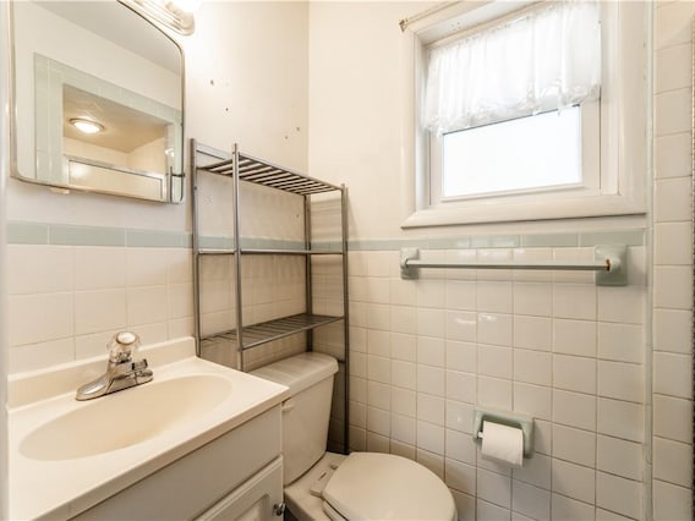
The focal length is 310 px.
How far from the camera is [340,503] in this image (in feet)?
3.09

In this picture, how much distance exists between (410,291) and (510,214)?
46 cm

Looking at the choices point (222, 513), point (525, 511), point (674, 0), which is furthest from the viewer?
point (525, 511)

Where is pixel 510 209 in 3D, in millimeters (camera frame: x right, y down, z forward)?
(553, -173, 1052)

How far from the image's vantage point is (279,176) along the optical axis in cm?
122

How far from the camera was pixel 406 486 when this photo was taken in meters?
1.01

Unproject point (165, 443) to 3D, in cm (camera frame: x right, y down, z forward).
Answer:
(-33, 33, 56)

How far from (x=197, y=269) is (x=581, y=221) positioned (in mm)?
1231

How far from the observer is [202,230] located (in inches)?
42.0

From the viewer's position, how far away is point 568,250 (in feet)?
3.21

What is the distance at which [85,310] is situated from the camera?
0.81 m

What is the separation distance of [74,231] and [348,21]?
1.37m

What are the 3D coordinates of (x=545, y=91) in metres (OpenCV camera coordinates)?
(0.67, -0.58, 1.05)

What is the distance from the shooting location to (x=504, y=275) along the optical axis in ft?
3.55

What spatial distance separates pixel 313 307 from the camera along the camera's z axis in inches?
59.6

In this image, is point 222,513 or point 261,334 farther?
point 261,334

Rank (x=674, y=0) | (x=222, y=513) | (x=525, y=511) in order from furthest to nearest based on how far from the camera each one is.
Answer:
(x=525, y=511) > (x=674, y=0) > (x=222, y=513)

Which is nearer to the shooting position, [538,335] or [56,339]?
[56,339]

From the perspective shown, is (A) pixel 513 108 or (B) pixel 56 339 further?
(A) pixel 513 108

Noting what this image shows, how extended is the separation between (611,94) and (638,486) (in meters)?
1.18

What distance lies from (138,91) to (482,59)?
119 cm

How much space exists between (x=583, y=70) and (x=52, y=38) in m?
1.50

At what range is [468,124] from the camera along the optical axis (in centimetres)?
120
